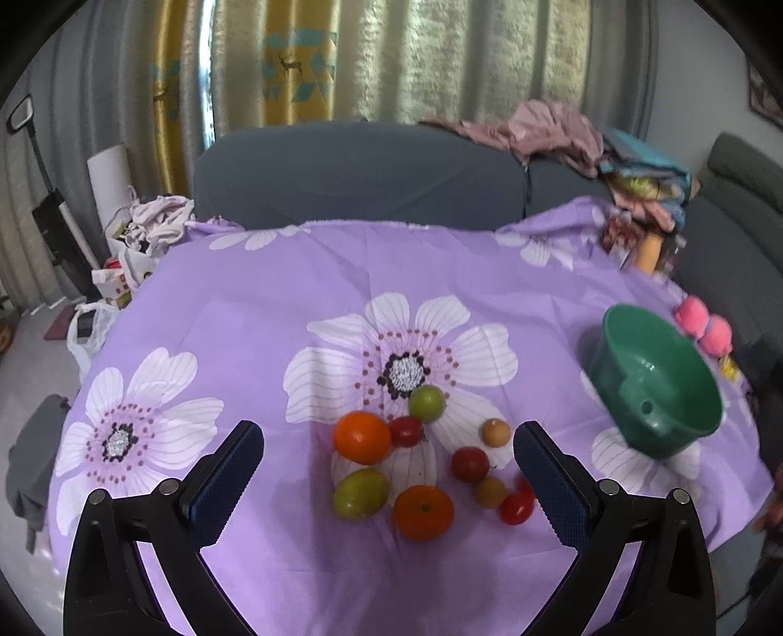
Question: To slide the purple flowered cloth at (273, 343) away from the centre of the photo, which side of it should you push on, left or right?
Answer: Right

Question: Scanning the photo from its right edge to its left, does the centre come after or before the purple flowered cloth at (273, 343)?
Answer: Before

